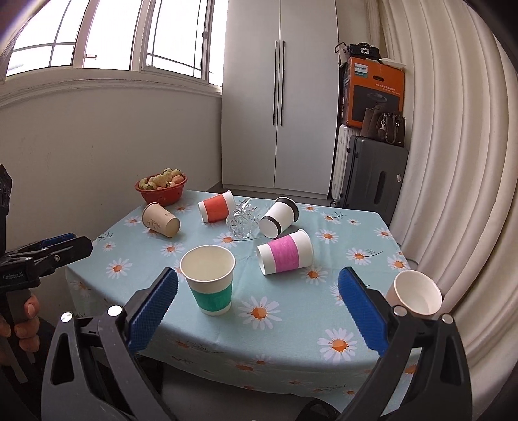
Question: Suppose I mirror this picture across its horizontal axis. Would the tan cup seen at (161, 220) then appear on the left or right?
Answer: left

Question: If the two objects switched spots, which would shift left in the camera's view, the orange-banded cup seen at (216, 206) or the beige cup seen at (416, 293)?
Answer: the beige cup

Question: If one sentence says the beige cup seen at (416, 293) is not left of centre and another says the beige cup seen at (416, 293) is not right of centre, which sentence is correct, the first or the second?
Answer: the first

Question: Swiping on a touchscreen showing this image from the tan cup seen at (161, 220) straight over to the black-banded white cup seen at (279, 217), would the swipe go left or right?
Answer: right

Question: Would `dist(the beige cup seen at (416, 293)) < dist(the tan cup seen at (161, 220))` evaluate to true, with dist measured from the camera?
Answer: yes

